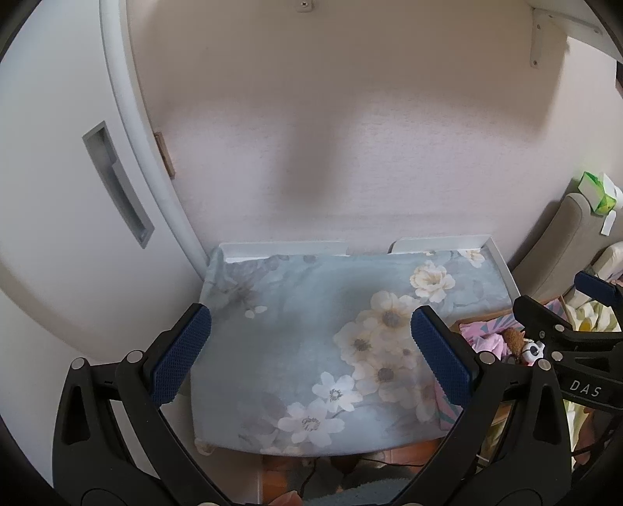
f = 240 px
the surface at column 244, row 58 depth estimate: 0.240 m
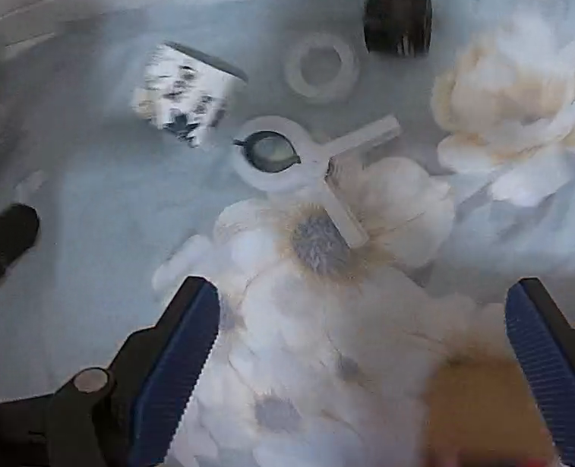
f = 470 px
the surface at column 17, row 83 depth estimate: 0.333 m
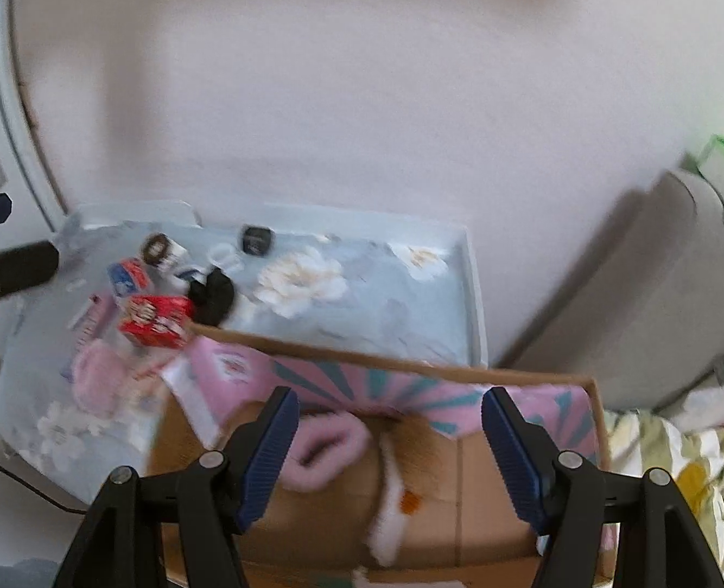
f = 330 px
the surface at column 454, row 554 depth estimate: 0.199 m
